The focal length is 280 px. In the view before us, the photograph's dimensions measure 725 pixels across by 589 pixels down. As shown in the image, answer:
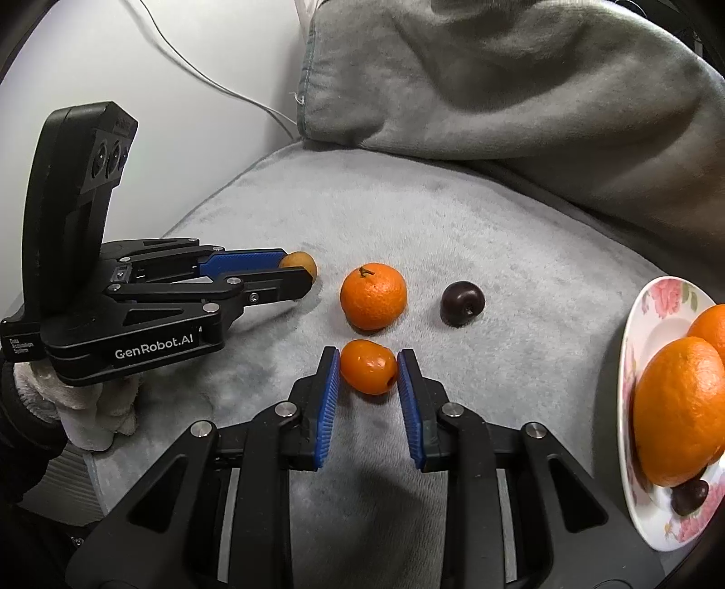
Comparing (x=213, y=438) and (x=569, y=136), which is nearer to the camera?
(x=213, y=438)

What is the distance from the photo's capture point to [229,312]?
0.11 meters

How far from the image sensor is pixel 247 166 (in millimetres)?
323

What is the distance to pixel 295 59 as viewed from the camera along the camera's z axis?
276mm

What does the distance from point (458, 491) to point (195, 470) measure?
0.06m

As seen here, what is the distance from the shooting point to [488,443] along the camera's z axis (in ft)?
0.20

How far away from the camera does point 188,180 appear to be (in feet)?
0.89

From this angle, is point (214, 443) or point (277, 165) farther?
point (277, 165)

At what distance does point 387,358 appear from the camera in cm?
12.6

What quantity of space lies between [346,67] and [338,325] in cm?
27.4

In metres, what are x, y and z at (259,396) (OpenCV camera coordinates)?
(-0.058, 0.060, 0.137)

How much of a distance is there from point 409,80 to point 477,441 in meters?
0.29

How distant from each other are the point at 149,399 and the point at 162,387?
0.02 m

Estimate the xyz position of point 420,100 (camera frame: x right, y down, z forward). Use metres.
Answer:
(0.053, -0.178, 0.222)

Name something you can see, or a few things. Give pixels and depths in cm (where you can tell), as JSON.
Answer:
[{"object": "flowered plate", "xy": [653, 326]}, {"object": "small mandarin", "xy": [368, 367], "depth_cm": 12.3}]

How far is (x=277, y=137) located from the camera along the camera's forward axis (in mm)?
333

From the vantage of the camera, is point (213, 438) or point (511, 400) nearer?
point (213, 438)

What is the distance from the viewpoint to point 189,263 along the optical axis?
0.15 metres
